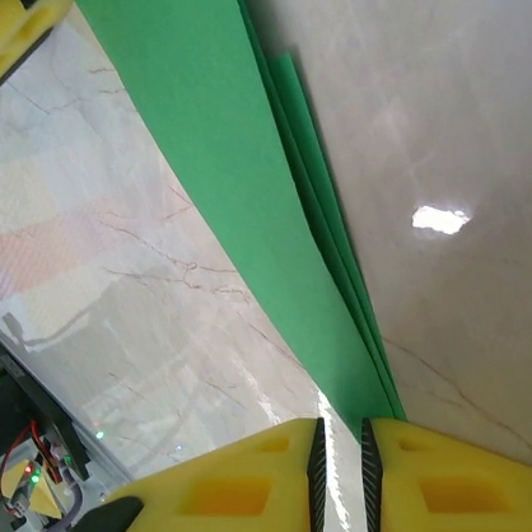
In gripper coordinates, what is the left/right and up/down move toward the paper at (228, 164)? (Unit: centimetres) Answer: Move the gripper 2.0 centimetres left and 4.9 centimetres up.
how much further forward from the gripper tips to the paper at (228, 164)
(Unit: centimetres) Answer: About 1.5 centimetres, forward only.
